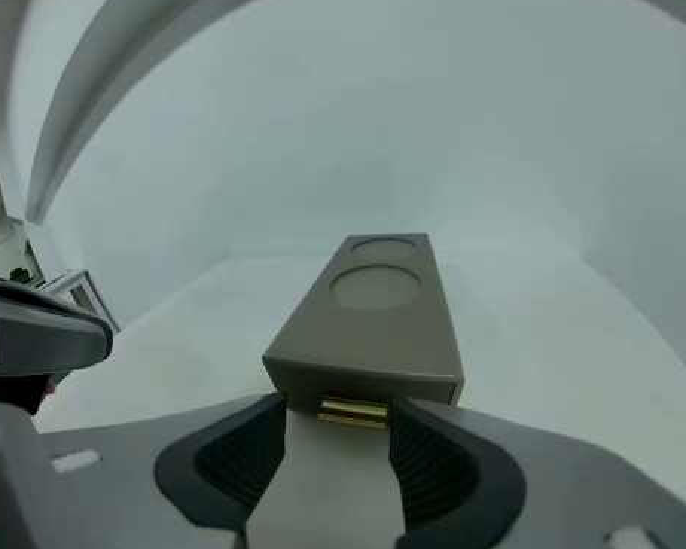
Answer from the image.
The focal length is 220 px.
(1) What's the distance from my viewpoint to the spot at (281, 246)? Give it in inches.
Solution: about 19.7 in
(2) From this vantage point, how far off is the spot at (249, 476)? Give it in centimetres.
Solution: about 6.7 cm
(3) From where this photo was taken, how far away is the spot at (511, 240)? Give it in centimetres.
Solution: about 35.5 cm
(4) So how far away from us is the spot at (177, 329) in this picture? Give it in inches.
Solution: about 11.3 in
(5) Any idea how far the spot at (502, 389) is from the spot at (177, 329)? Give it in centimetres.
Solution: about 41.0 cm
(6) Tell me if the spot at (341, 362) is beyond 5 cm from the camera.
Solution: yes
